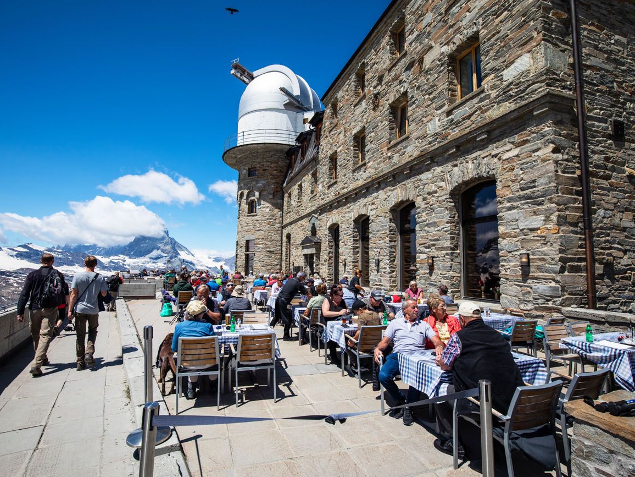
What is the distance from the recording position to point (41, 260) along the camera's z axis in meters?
5.69

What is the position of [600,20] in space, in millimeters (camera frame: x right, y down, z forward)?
(6458, -4988, 8282)

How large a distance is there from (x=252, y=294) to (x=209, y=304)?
7747 mm

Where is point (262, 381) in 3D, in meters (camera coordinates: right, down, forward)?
(-0.87, 2.22, 5.39)

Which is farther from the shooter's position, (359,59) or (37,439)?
(359,59)

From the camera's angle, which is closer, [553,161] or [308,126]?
[553,161]

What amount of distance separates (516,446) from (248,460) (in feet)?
7.28

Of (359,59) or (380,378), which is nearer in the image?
(380,378)

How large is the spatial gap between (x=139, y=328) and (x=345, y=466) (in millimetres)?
8489

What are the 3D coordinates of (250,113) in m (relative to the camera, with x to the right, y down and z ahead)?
(-5.66, -10.46, 28.85)

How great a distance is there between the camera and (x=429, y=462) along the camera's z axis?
3.18 metres

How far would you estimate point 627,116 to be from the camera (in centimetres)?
832

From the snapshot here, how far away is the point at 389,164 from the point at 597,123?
19.0 ft

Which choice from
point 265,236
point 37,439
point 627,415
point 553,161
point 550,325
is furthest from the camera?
point 265,236

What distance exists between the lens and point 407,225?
12.0 m

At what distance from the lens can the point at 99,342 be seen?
7960mm

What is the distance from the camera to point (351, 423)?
3.92 meters

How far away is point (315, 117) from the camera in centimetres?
2039

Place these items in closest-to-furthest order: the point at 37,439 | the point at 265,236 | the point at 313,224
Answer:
the point at 37,439 < the point at 313,224 < the point at 265,236

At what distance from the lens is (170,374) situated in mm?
5571

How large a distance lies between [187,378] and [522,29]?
31.3ft

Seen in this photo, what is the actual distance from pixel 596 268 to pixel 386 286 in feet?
19.5

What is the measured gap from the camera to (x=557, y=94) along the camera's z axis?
720cm
